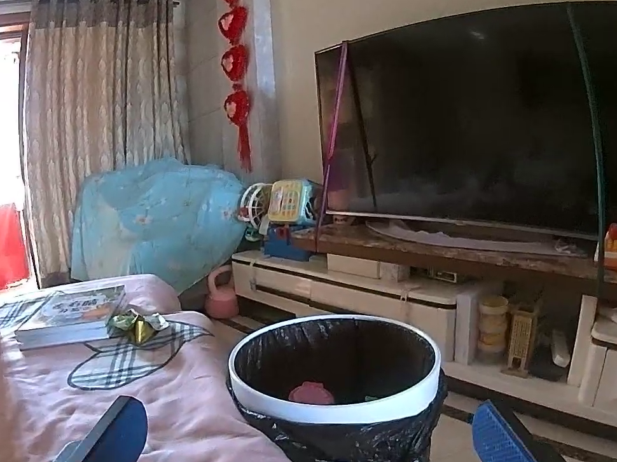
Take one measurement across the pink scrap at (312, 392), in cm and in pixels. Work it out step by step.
Real size ≈ 4.0 cm
Edges: (290, 391), (332, 394)
Size in the image = sqrt((332 - 290)^2 + (394 - 391)^2) = 42 px
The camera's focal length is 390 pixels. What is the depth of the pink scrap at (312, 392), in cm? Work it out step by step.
Depth = focal length * real size / size in the image = 390 * 4.0 / 42 = 37.1 cm
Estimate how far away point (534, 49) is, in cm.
79.9
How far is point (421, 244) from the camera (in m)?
1.14
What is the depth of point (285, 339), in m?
0.43
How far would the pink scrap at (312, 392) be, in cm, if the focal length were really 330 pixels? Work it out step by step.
Depth = focal length * real size / size in the image = 330 * 4.0 / 42 = 31.4 cm
